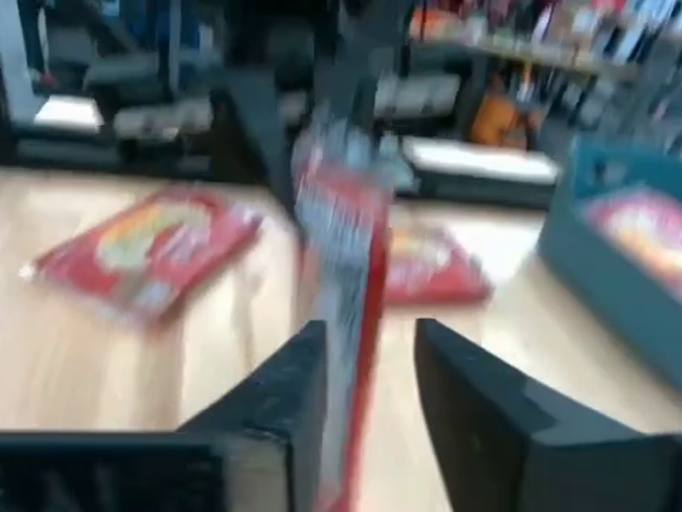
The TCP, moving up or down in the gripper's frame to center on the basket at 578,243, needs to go 8.7 cm down.
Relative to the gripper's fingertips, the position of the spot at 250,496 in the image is lower.
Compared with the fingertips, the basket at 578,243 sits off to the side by 23.5 cm to the right.
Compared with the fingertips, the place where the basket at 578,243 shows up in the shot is higher.
